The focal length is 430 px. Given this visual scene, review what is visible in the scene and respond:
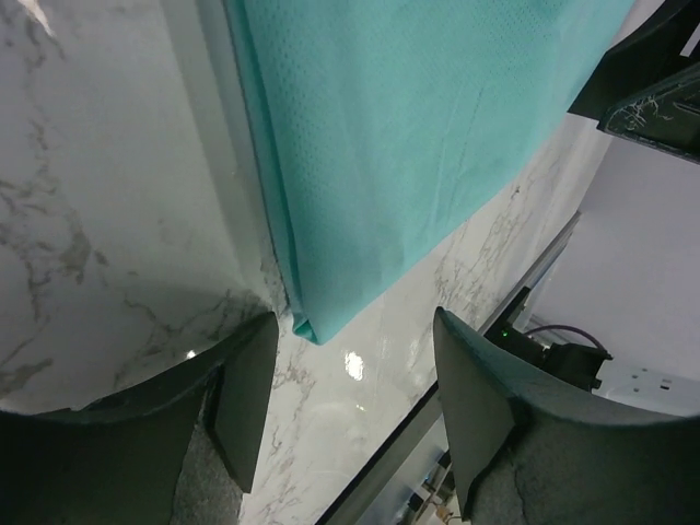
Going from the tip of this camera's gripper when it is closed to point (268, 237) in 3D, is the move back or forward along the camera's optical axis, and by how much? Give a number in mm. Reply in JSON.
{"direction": "back", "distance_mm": 20}

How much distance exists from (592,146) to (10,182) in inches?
21.70

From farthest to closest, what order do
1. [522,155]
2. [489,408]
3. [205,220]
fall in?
[522,155] > [205,220] > [489,408]

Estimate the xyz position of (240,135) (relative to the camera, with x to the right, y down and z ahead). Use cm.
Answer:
(-2.8, -3.1, 10.2)

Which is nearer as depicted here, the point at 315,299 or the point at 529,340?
the point at 315,299

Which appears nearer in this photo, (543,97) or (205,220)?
(205,220)

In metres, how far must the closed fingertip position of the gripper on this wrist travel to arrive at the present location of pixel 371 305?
0.070

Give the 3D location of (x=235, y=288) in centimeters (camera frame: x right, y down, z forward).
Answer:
(-3.6, 0.7, 12.9)

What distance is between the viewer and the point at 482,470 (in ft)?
0.294

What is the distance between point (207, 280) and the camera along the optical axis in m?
0.118

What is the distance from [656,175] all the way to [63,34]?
751 millimetres

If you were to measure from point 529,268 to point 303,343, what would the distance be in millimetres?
512

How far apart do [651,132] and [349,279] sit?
7.56 inches

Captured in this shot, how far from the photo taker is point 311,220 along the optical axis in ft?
0.385

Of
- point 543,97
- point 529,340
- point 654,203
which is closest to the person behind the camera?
point 543,97

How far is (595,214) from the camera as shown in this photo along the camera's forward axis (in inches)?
28.51

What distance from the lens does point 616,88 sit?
26.6 cm

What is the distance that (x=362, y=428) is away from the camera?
1.067ft

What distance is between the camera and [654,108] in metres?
0.217

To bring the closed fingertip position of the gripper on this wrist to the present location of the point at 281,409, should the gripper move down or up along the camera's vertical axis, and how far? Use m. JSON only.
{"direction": "down", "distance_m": 0.048}

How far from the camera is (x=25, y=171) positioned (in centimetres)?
7.1

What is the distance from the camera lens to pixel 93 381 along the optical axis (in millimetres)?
104

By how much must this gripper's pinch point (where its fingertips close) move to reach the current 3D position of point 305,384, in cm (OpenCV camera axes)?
(-2.2, 3.9, 5.5)

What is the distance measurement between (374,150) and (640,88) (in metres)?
0.246

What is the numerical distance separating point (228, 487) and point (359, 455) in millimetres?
296

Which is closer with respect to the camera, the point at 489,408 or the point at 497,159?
the point at 489,408

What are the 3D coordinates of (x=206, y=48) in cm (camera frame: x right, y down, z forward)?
(-3.0, -4.3, 8.5)
